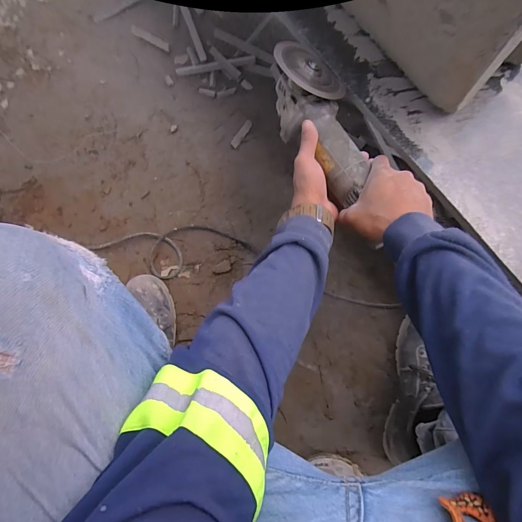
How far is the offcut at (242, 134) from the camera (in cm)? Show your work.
Edges: (251, 121), (232, 147)
Real size: about 7.2 cm
Size in the image = sqrt((251 - 232)^2 + (147 - 121)^2) = 32 px
Focal length: about 330 px
Depth = focal length * real size / size in the image = 330 * 7.2 / 32 = 74.2 cm
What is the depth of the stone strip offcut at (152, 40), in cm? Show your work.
Edges: (131, 28), (169, 48)
Real size: about 10.3 cm
Size in the image = sqrt((169 - 131)^2 + (48 - 28)^2) = 43 px
Depth = focal length * real size / size in the image = 330 * 10.3 / 43 = 79.0 cm
